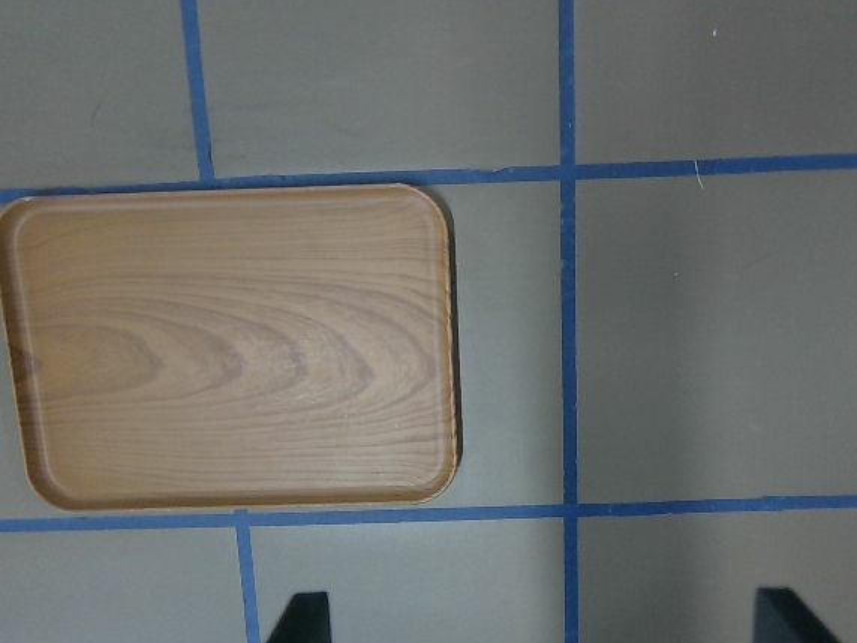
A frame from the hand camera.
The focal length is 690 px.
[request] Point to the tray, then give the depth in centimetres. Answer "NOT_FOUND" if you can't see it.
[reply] [225, 346], 48.7 centimetres
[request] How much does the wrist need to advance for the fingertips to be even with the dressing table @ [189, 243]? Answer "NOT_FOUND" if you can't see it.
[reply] NOT_FOUND
